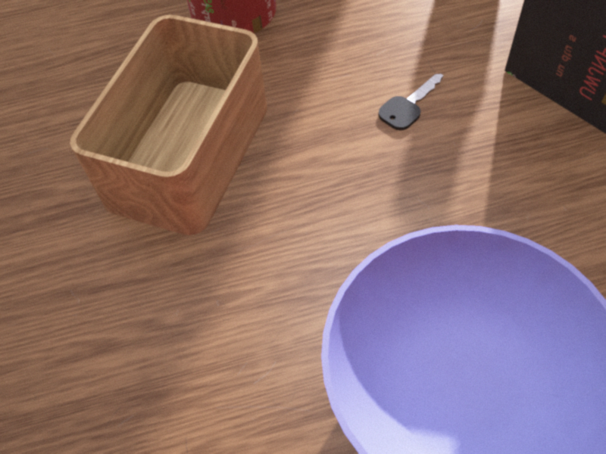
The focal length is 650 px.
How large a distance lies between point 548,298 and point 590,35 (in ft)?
0.523

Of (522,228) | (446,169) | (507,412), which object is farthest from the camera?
(446,169)

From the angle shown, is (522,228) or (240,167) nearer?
(522,228)

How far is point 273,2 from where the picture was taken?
0.470 metres

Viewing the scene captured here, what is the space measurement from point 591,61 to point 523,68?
0.052m

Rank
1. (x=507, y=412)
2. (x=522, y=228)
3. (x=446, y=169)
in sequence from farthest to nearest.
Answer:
(x=446, y=169)
(x=522, y=228)
(x=507, y=412)

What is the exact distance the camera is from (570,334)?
0.318 meters

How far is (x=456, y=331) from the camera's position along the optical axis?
340mm

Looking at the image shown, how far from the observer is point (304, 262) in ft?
1.220

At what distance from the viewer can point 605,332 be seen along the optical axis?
30.2cm

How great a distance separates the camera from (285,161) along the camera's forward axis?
41.2 cm

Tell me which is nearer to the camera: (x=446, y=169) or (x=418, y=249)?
(x=418, y=249)

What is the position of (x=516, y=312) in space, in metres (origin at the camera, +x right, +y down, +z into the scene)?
(0.111, 0.044, 0.336)

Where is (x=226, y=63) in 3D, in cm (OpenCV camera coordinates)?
(-5.0, -10.6, 42.2)

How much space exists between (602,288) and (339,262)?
0.144 meters

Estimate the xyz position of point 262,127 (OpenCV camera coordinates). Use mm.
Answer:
(-27, -66, 429)

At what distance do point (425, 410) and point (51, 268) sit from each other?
225 millimetres

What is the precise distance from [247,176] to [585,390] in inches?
8.85

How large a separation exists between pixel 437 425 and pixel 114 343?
17.4 centimetres

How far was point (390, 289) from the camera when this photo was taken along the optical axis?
33.6 centimetres

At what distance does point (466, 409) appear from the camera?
31.8 cm

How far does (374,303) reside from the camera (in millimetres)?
332
